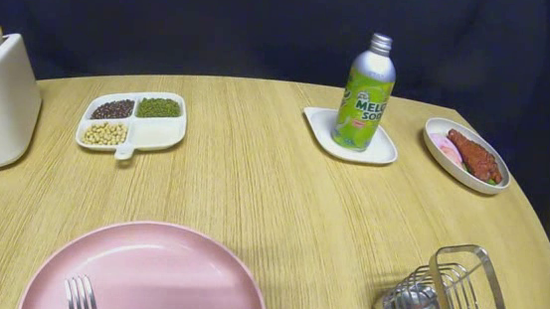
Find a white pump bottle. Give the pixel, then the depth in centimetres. not in the image
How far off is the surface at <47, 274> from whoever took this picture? around 20.3 cm
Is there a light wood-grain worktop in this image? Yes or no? yes
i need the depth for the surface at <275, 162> around 43.6 cm
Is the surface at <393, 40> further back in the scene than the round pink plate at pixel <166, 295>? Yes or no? yes
